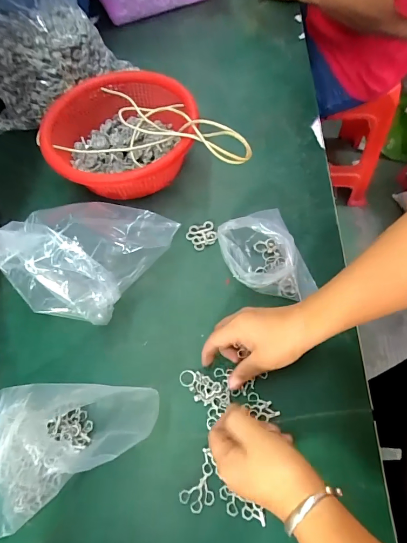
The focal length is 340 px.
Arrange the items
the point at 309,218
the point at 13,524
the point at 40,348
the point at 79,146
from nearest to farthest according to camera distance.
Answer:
the point at 13,524 < the point at 40,348 < the point at 309,218 < the point at 79,146

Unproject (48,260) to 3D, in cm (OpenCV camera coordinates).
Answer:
(-16.4, -1.2, 35.5)

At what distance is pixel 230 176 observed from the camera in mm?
537

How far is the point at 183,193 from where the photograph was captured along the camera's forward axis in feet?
1.74

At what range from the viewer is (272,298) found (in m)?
0.44

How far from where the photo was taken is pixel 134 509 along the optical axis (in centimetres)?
34.6

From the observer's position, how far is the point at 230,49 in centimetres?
74.7

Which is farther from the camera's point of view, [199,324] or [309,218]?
[309,218]

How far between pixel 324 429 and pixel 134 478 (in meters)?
0.21

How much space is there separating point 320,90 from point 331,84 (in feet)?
0.09

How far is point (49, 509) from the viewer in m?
0.34

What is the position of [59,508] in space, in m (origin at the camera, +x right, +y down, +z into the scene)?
(-0.146, 0.240, 0.344)

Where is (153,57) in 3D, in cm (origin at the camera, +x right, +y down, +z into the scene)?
(-11.0, -46.7, 73.3)

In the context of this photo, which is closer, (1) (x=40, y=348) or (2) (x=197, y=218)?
(1) (x=40, y=348)

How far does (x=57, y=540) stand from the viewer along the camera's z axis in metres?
0.33

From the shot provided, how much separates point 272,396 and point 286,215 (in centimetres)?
25.6

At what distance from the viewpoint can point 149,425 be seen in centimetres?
33.7

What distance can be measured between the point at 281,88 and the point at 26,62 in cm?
42.5

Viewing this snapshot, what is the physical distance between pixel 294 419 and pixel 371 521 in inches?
4.28

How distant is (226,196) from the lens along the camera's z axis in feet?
1.72

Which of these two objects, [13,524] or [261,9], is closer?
[13,524]

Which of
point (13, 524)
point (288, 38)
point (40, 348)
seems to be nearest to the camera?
point (13, 524)

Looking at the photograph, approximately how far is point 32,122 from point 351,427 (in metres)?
0.68
